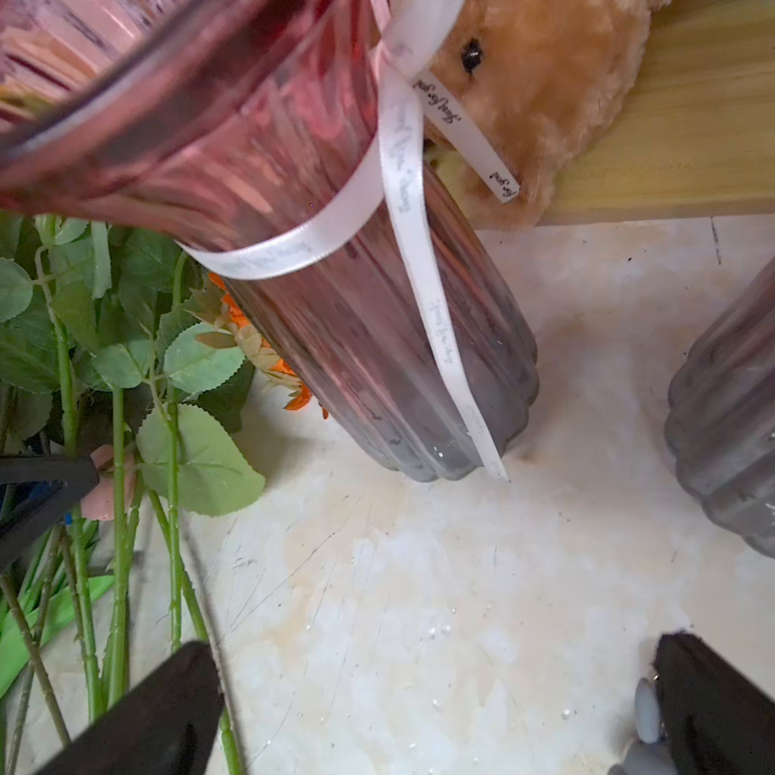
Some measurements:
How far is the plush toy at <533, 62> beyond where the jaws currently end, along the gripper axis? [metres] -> 0.176 metres
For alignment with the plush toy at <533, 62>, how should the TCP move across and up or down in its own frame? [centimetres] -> right: 4.0 centimetres, up: 12.3 centimetres
